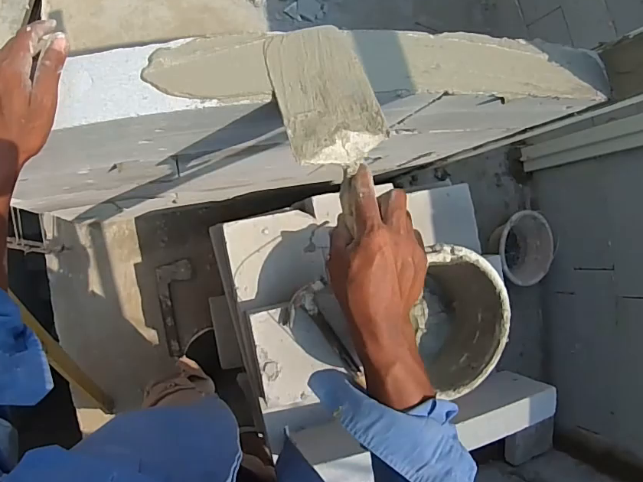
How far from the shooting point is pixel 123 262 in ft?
4.259

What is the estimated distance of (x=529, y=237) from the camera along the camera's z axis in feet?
5.353

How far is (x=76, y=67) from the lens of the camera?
37.8 centimetres

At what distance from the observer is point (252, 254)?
97.9 cm

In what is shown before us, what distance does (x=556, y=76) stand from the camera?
546 millimetres

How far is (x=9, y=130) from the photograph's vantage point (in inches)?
12.49

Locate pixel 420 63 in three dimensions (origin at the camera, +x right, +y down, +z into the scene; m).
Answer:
(0.109, -0.190, 0.473)

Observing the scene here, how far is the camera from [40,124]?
33.8 centimetres

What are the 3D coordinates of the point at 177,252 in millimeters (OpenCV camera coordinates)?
(-410, 33, 1297)

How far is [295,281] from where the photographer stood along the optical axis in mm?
984

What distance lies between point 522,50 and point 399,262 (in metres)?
0.332

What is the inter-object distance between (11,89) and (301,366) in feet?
2.432

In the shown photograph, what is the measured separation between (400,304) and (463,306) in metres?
0.563

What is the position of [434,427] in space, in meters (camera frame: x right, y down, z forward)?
(0.105, 0.167, 0.393)

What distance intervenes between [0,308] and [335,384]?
31.9 cm

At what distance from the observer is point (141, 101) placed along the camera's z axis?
0.392 metres
